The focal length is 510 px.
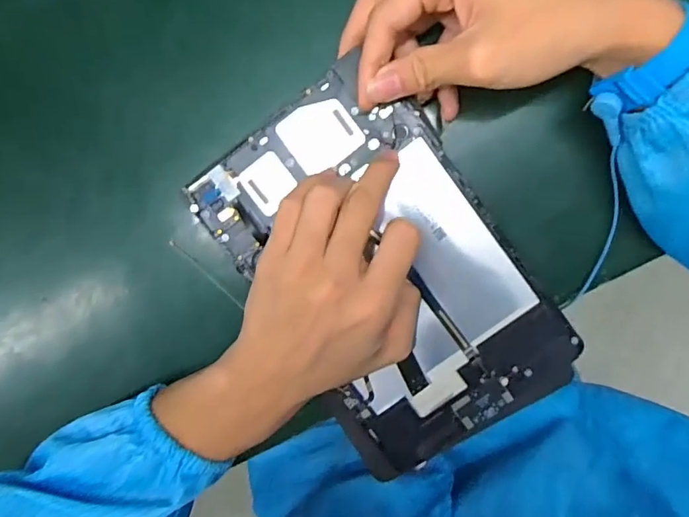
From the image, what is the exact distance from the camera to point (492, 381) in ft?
1.097

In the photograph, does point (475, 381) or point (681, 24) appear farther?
point (475, 381)

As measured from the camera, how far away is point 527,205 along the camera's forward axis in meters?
0.347

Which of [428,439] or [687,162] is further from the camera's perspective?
[428,439]

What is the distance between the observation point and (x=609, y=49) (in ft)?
0.854

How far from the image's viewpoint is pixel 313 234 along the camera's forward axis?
267 millimetres

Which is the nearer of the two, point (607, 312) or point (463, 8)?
point (463, 8)

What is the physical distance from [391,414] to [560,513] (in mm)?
113

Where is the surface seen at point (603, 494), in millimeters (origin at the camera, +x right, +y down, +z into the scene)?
(146, 133, 287)

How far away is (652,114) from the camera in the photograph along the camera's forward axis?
0.273 meters

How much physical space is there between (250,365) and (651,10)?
27.9cm

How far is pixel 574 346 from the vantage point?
32.8 cm

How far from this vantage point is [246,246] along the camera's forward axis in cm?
32.9

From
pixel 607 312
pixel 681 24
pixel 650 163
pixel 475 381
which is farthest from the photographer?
pixel 607 312

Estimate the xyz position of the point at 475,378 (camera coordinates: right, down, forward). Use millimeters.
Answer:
(86, 79, 334)

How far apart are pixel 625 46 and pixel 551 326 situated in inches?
6.59

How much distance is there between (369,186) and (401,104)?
0.215 ft

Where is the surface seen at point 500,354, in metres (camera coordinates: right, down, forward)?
(0.102, 0.063, 0.333)

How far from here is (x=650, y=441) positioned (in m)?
0.295

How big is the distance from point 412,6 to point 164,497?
316mm

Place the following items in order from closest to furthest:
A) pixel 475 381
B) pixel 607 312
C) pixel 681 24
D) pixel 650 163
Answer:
1. pixel 681 24
2. pixel 650 163
3. pixel 475 381
4. pixel 607 312

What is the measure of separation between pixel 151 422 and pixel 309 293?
0.134 m

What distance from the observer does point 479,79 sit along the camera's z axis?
26.5 centimetres
